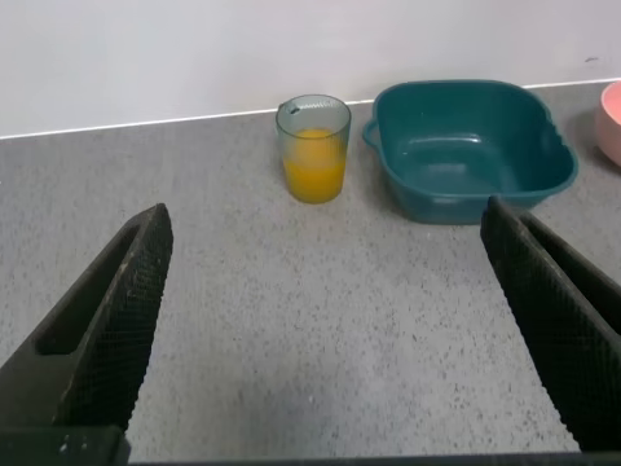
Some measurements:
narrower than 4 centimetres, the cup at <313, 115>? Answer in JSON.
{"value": false}

